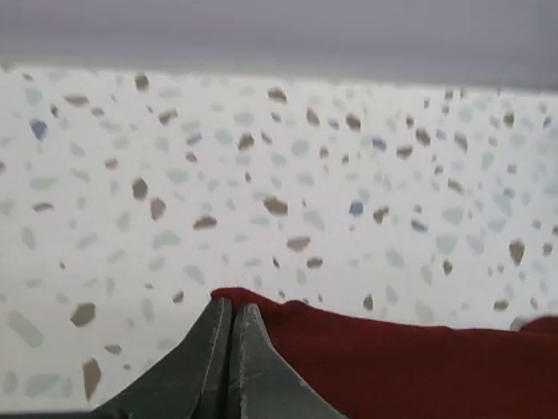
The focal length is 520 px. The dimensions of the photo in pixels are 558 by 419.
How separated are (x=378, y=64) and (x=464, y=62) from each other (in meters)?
0.10

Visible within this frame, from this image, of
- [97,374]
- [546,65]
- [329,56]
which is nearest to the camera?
[97,374]

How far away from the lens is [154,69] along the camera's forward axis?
0.49 metres

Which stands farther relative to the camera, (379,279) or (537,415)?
(379,279)

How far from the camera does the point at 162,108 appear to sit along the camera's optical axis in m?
0.47

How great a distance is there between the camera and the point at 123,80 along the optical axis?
18.76 inches

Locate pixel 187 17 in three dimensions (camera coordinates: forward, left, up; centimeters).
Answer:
(48.5, 8.6, 17.8)

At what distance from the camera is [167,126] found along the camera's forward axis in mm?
457

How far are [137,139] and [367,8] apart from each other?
25.2cm

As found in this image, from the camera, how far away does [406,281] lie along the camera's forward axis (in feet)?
1.38

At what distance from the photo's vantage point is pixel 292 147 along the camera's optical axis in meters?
0.47

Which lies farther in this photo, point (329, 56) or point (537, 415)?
point (329, 56)

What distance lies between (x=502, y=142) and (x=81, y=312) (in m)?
0.43

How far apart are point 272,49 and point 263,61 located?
16 millimetres

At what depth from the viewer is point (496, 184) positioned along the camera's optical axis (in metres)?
0.50

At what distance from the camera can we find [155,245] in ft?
1.29

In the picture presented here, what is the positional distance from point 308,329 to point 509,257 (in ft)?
0.69

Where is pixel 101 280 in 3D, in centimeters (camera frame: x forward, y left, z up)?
(36.9, 12.9, -5.2)

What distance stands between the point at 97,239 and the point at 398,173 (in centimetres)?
27.0

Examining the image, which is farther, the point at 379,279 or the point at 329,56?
the point at 329,56

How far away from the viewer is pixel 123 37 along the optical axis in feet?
1.62

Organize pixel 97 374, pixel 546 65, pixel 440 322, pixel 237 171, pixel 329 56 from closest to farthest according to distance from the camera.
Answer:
pixel 97 374, pixel 440 322, pixel 237 171, pixel 329 56, pixel 546 65

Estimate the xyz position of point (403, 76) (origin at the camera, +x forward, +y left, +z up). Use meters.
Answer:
(0.556, -0.132, 0.141)
